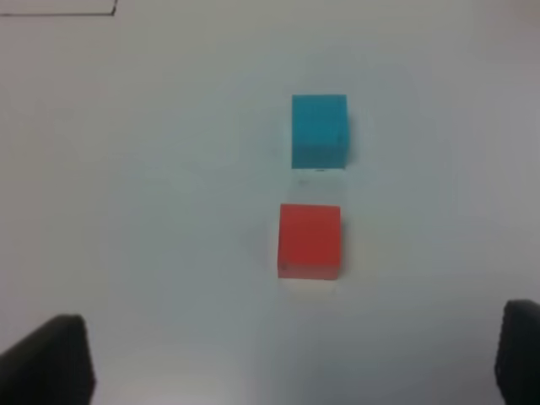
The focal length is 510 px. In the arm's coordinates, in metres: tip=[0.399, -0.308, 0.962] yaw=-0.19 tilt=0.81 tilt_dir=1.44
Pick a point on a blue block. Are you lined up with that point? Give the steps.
Blue block: pixel (319, 116)
Where the gripper would land if lowered straight down: (297, 394)
Error right in the picture ≈ 0.019 m
Error up in the picture ≈ 0.180 m
Picture right, in the arm's axes = (cos(yaw), sin(yaw)) = (cos(-0.19), sin(-0.19)) = (0.982, -0.189)
Picture up, in the arm's axes = (-sin(yaw), cos(yaw)) = (0.189, 0.982)
Move = error right · picture right + error up · picture up = 0.019 · (0.982, -0.189) + 0.180 · (0.189, 0.982) = (0.053, 0.173) m
Goal = tip + move = (0.399, -0.308) + (0.053, 0.173) = (0.452, -0.135) m
Distance to move = √(0.053² + 0.173²) = 0.181 m
Lined up (within 0.02 m)? 0.181 ≥ 0.02, so no
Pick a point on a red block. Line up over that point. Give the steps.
Red block: pixel (310, 228)
Where the gripper would land if lowered straight down: (297, 394)
Error right in the picture ≈ 0.010 m
Error up in the picture ≈ 0.097 m
Picture right, in the arm's axes = (cos(yaw), sin(yaw)) = (cos(-0.19), sin(-0.19)) = (0.982, -0.189)
Picture up, in the arm's axes = (-sin(yaw), cos(yaw)) = (0.189, 0.982)
Move = error right · picture right + error up · picture up = 0.010 · (0.982, -0.189) + 0.097 · (0.189, 0.982) = (0.028, 0.093) m
Goal = tip + move = (0.399, -0.308) + (0.028, 0.093) = (0.427, -0.215) m
Distance to move = √(0.028² + 0.093²) = 0.097 m
Lined up before the move (within 0.02 m)? 0.097 ≥ 0.02, so no
